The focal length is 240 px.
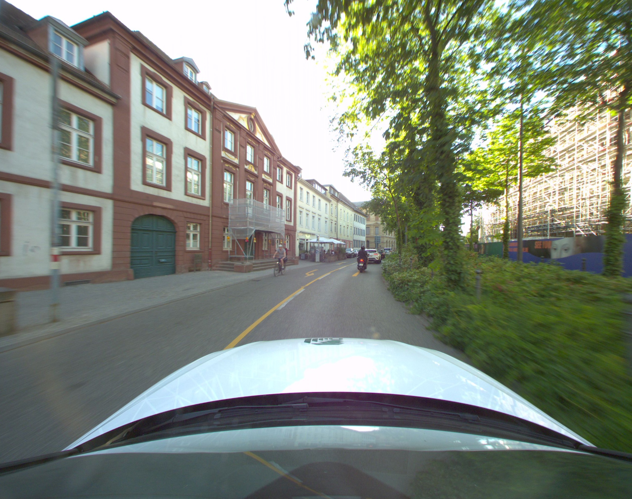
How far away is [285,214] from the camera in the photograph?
1038 inches

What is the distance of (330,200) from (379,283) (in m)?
34.7

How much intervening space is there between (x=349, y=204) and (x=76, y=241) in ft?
191

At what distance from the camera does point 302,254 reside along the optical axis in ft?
99.1

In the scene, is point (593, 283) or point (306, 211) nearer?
point (593, 283)

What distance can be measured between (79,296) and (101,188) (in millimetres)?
4816

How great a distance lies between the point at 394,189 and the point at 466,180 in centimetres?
218

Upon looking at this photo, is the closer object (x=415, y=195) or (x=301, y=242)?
(x=415, y=195)

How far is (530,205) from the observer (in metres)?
35.6

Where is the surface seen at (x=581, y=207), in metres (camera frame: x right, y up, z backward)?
(27.39, 4.16, -24.83)

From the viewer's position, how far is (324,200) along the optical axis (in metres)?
40.9

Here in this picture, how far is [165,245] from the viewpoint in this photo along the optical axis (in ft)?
42.7

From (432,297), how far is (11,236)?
12.7 meters

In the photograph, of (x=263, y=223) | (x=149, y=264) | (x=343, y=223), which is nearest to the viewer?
(x=149, y=264)

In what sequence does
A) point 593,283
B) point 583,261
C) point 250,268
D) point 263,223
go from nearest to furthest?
1. point 593,283
2. point 583,261
3. point 250,268
4. point 263,223

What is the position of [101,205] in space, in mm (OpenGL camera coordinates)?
(-9179, 1768, -9920)

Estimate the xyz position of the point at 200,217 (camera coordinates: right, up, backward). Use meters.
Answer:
(-7.57, 1.88, -14.90)

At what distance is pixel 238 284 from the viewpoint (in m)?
10.6

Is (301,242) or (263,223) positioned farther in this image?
(301,242)

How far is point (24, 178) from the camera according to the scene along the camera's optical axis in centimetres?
784

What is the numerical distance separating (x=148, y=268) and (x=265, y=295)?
805 centimetres

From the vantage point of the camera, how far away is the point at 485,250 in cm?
1936

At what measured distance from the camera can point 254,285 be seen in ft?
34.0
